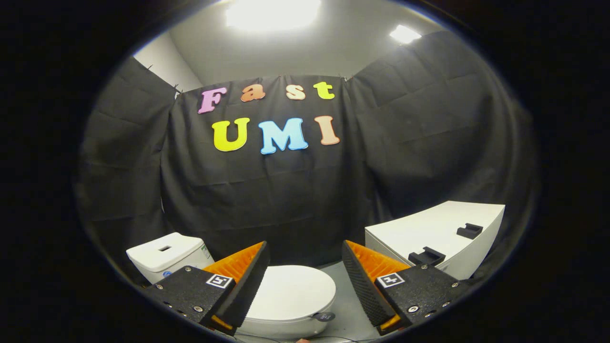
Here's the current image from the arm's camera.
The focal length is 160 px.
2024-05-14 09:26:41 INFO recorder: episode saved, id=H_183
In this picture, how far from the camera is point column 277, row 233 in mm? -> About 1035 millimeters
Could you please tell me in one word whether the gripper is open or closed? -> Open
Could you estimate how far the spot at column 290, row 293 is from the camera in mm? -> About 325 millimeters
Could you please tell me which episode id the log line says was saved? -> The saved episode id is H_183.
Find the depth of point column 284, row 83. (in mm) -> About 1340 millimeters
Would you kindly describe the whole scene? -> This is a wide, round-edged view of a space lined with dark cloth, with colourful letters spelling "Fast UMI" on the back. Two black and orange gripper fingers reach in from the bottom, with a rounded white object between them. There are more white objects to the left and right, and bright lights overhead.
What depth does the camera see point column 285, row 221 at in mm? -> About 1064 millimeters
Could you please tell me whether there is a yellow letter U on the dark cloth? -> Yes, there is.
